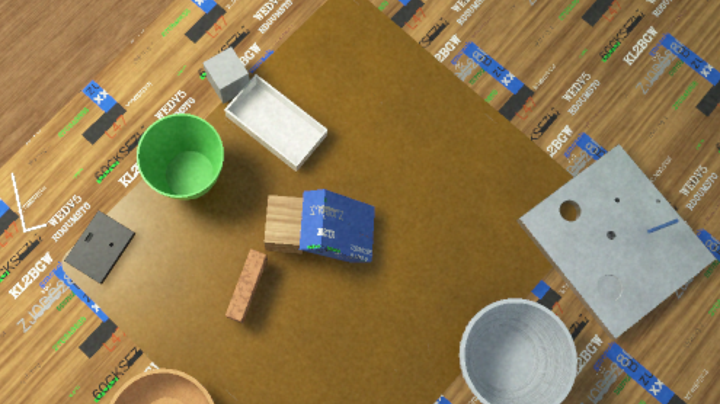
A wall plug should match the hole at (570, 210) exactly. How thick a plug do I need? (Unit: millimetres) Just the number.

24

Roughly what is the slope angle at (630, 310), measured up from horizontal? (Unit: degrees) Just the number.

0

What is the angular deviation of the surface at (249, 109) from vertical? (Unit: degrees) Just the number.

90

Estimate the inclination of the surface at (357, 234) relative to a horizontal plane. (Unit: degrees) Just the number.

49

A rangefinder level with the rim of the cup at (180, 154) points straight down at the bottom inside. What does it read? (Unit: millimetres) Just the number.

81

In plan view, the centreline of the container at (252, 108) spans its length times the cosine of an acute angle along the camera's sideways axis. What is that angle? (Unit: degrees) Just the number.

38

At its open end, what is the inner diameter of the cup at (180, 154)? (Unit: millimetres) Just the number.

83

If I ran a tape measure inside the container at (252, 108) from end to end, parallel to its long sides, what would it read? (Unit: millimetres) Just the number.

98

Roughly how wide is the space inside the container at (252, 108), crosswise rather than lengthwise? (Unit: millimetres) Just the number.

50

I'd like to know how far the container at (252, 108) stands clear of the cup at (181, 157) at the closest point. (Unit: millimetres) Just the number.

43

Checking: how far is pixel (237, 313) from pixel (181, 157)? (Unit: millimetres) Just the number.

188

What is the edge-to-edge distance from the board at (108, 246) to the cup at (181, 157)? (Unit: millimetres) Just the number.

56

